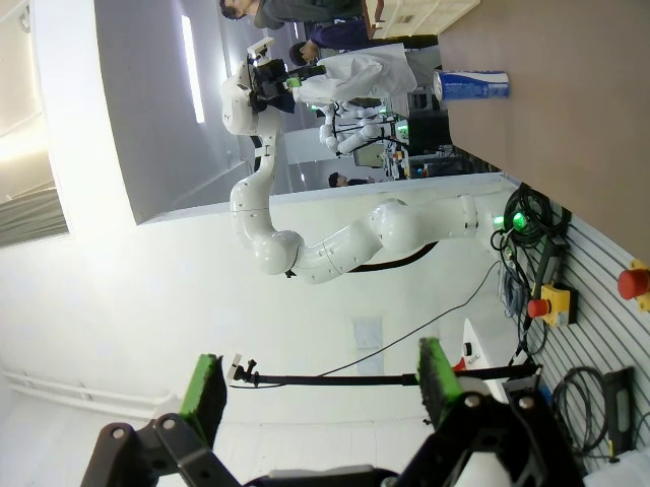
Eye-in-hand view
Check whether the distance from the camera to the point at <414, 406> exceeds 4 ft. Yes or no?

Yes.

Check whether the distance from the camera to the point at <88, 14> exceeds 3 ft. Yes or no?

Yes.

Check whether the distance from the camera to the point at <572, 215> exceeds 3.5 ft. Yes or no?

No.

Check whether the distance from the camera to the point at <326, 319> exceeds 10 ft. Yes or no?

No.

Check whether the distance from the camera to the point at <497, 137> exceeds 0.92 ft. Yes or no?

Yes.

